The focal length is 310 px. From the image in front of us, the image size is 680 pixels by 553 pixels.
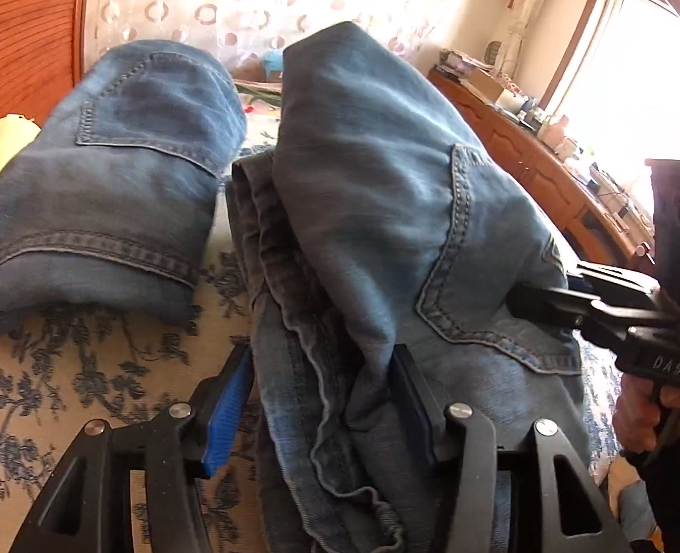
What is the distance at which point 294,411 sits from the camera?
92 millimetres

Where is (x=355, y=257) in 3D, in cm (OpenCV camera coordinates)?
(0.5, -0.6, 10.4)

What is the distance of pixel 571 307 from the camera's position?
10.6cm

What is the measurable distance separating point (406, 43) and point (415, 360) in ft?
7.018

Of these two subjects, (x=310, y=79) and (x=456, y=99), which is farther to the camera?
(x=456, y=99)

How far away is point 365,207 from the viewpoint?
0.337ft

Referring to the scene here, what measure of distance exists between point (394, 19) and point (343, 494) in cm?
214.6

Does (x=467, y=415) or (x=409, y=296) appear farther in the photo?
(x=409, y=296)

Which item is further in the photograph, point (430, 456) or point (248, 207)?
point (248, 207)

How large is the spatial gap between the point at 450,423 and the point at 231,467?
0.081m

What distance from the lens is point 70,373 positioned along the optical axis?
0.087 m

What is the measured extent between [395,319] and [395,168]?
5.5cm

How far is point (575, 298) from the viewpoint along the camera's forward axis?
108mm

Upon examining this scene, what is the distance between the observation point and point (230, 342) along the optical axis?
127mm

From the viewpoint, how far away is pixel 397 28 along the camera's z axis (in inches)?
56.54

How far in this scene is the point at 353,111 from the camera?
0.106 m

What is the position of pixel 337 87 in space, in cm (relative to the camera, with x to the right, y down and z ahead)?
(0.0, -7.4, 10.4)
